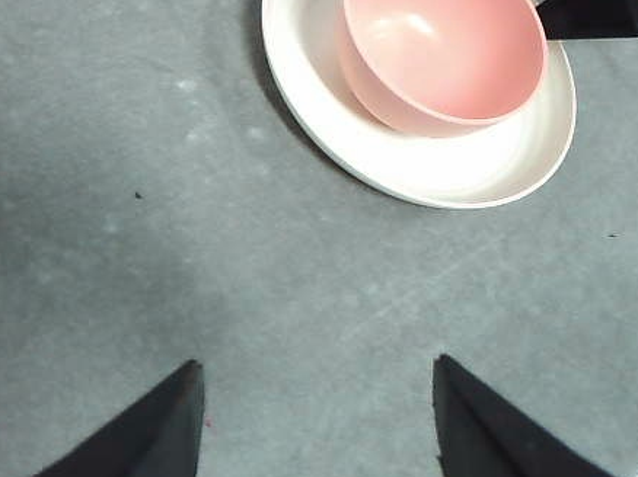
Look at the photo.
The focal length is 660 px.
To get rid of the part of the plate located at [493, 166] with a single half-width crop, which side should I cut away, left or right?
Right.
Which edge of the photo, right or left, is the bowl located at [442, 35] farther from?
Left.
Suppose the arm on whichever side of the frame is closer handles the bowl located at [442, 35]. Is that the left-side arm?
No.
